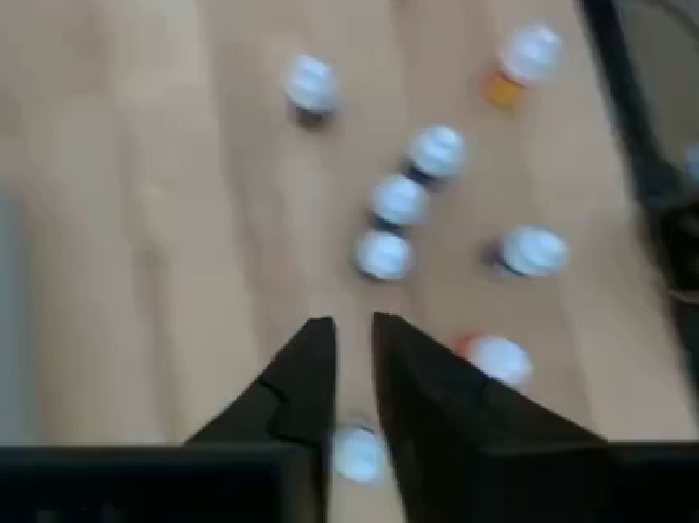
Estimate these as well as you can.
Sweeping the orange-banded bottle at (529, 60) closer to the white cap at (384, 249): fingers go on which side of the orange-banded bottle at (529, 60), right or left, in the camera view?
Right.
To get the white cap at (384, 249) sliding away from the orange-banded bottle at (529, 60), which side of it do I hit, right or left, camera view?
Right.
